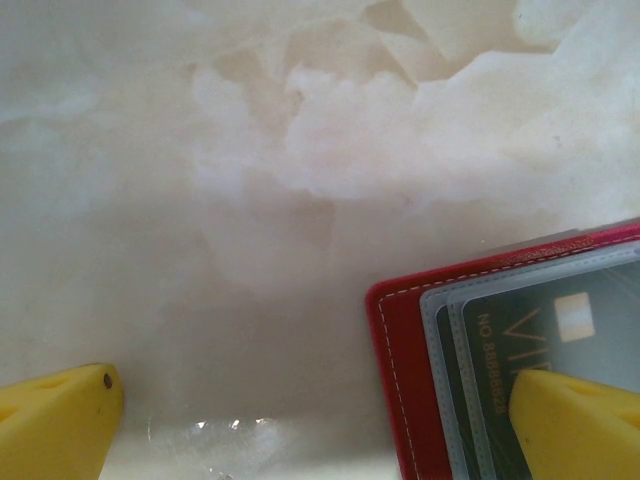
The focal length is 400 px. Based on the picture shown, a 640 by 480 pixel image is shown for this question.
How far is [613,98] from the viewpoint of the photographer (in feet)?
0.31

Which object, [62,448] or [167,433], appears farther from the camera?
[167,433]

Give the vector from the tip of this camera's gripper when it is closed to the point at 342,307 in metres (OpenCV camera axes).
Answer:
(0.006, -0.019, 0.003)

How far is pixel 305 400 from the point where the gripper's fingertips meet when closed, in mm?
8

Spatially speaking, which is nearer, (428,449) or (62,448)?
(62,448)

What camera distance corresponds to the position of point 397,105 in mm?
92

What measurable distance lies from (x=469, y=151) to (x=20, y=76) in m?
0.10

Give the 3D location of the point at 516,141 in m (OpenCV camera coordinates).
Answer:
(0.049, -0.025, 0.095)

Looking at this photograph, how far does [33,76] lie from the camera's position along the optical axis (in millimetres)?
87

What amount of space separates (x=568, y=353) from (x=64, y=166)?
0.420 ft

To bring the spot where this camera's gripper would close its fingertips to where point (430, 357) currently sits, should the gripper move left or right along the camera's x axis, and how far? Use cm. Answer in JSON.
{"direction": "right", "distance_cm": 2.8}

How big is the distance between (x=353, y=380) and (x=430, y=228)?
0.139ft

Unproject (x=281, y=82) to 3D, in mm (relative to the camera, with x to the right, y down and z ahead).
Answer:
(-7, -37, 90)

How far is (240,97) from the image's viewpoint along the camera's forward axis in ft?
0.29

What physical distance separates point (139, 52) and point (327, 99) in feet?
0.14

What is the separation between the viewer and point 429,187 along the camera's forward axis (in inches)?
3.74

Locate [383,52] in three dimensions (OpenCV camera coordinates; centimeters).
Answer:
(1.6, -4.4, 9.1)

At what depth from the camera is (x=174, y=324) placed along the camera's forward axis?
9.5 centimetres

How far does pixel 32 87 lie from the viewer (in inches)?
3.42

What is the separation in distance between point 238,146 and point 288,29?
29 mm

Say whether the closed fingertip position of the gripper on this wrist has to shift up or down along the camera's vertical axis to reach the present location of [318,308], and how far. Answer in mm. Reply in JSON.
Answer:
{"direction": "up", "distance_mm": 18}

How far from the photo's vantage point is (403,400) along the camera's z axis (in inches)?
3.84

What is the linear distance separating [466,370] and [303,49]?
0.280ft

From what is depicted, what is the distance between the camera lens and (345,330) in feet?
0.32
